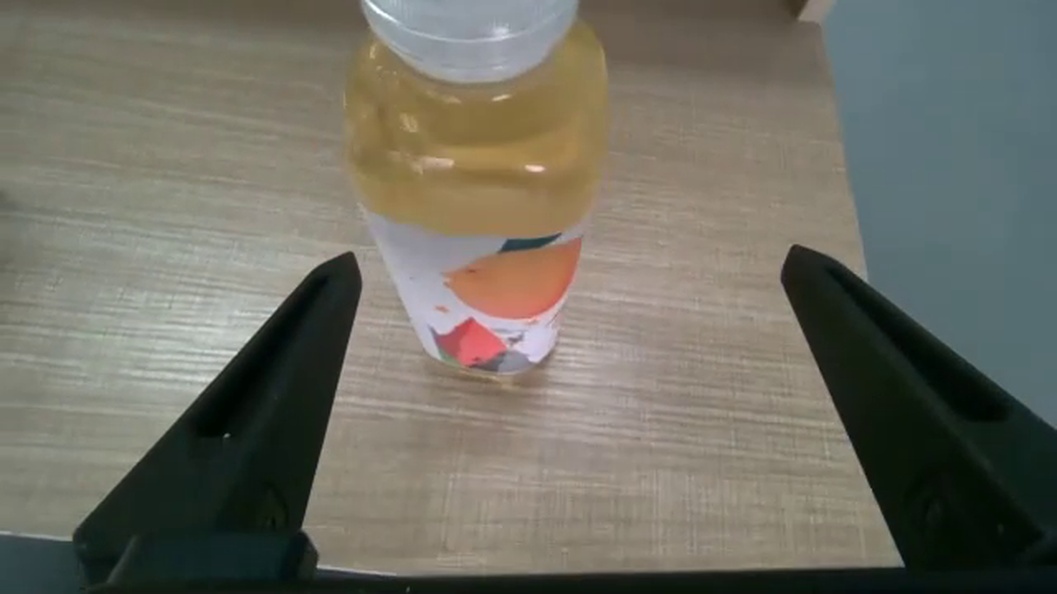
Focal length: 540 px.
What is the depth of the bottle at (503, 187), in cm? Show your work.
Actual size ≈ 5.7 cm
Edges: (355, 187), (593, 187)
Size in the image = 593 − 355 = 238 px
Depth = focal length × actual size / size in the image = 540 × 5.7 / 238 = 12.9 cm
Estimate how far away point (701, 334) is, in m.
0.27
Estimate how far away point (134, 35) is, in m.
0.32
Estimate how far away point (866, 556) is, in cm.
23.1
